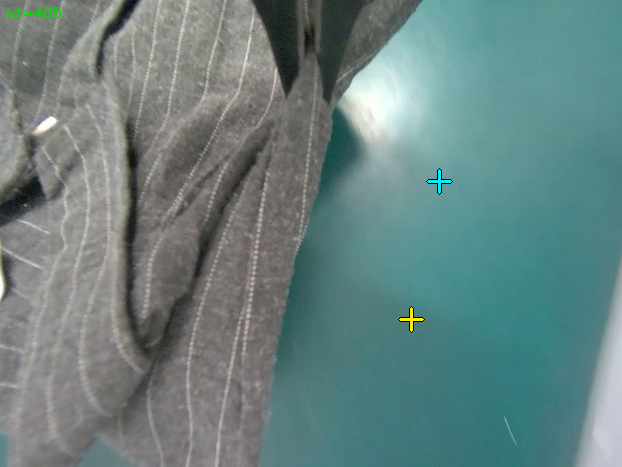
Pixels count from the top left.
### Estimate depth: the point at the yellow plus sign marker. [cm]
15.0 cm

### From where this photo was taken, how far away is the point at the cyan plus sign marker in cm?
16.3 cm

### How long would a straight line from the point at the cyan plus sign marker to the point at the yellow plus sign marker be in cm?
8.1 cm

